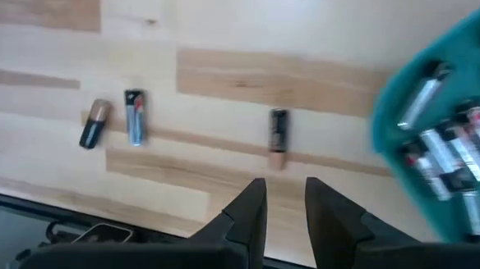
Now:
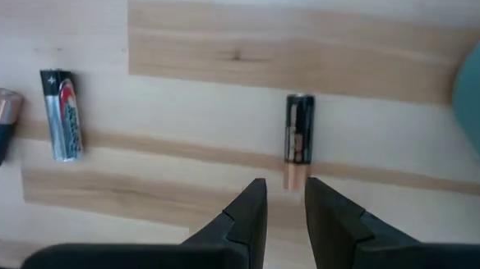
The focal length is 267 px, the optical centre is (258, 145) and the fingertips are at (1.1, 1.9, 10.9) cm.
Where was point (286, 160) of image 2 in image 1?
[270, 150]
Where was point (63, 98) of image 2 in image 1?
[136, 107]
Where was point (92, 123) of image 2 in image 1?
[152, 122]
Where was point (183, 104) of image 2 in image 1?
[208, 112]
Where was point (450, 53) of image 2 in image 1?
[372, 86]
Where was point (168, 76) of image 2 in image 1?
[200, 95]
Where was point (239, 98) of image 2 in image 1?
[243, 109]
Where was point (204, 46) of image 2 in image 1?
[223, 77]
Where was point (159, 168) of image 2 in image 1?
[192, 152]
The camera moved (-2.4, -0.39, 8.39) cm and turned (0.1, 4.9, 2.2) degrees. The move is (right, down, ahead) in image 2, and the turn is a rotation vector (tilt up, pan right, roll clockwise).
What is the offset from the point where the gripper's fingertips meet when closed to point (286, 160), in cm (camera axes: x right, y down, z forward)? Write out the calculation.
Same point in image 1: (270, 150)
Lens distortion: small
Corrected for the turn = (270, 150) rotated by (-0.1, -4.9, -2.2) degrees = (247, 150)
Parallax in x = 247 − 286 = -39 px
Pixels from centre = 247 − 258 = -11 px
Depth = (focal length × move right − pixels from centre × move ahead) / parallax = (267 × (-2.4) − (-11) × 8.39) / (-39) = (-640.8 − (-92.29)) / (-39) = -548.51 / (-39) = 14.1 cm
Right of the camera = (x − centre x) × depth / focal length = (286 − 258) × 14.1 / 267 = 1.5 cm
Down from the camera = (y − centre y) × depth / focal length = (160 − 145) × 14.1 / 267 = 0.8 cm
Offset = (right, down, depth) − fingertips = (1.5, 0.8, 14.1) − (1.1, 1.9, 10.9) = (0.4, -1.1, 3.2) cm
Between the fingers? no
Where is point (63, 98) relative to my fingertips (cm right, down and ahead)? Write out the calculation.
Same point in image 1: (136, 107)
Lens distortion: small
Corrected for the turn = (136, 107) rotated by (-0.1, -4.9, -2.2) degrees = (106, 111)
Parallax in x = 106 − 63 = 43 px
Pixels from centre = 106 − 258 = -152 px
Depth = (focal length × move right − pixels from centre × move ahead) / parallax = (267 × (-2.4) − (-152) × 8.39) / 43 = (-640.8 − (-1275.28)) / 43 = 634.48 / 43 = 14.8 cm
Right of the camera = (x − centre x) × depth / focal length = (63 − 258) × 14.8 / 267 = -10.8 cm
Down from the camera = (y − centre y) × depth / focal length = (98 − 145) × 14.8 / 267 = -2.6 cm
Offset = (right, down, depth) − fingertips = (-10.8, -2.6, 14.8) − (1.1, 1.9, 10.9) = (-11.9, -4.5, 3.9) cm
Between the fingers? no
